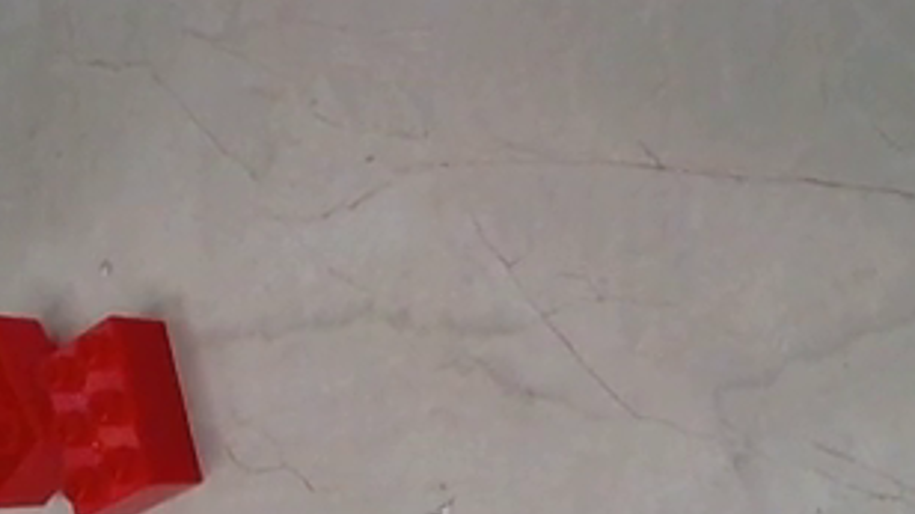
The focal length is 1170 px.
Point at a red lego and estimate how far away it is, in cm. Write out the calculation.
Pixel: (120, 429)
Edge pixels: (95, 328), (139, 510)
Apparent span = √((139 − 95)² + (510 − 328)²) = 187 px
Real span ≈ 5.0 cm
Depth = focal length × real span ÷ apparent span = 1170 × 5.0 ÷ 187 = 31.3 cm
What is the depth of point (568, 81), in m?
0.253
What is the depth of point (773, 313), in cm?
22.2
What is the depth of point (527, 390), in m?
0.254
